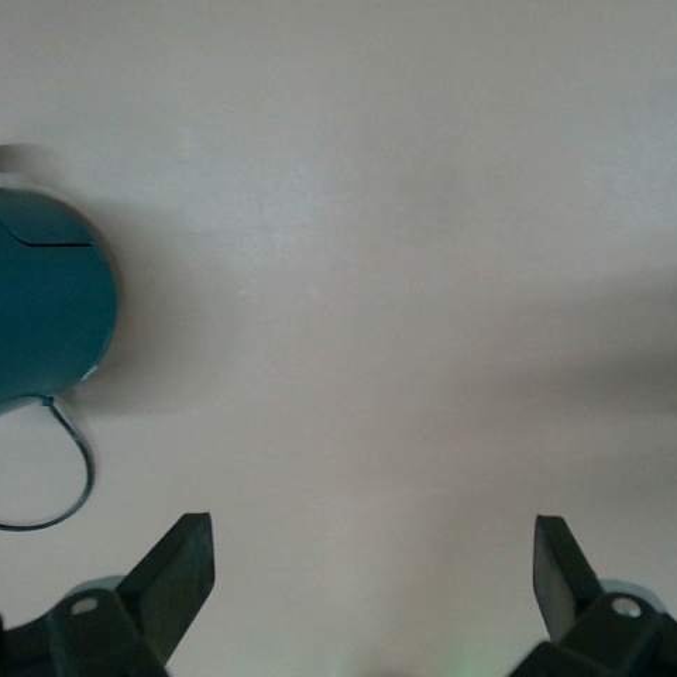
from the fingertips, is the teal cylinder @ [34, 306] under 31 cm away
no

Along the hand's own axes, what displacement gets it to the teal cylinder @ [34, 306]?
left by 31.3 cm; up by 6.8 cm; forward by 31.0 cm

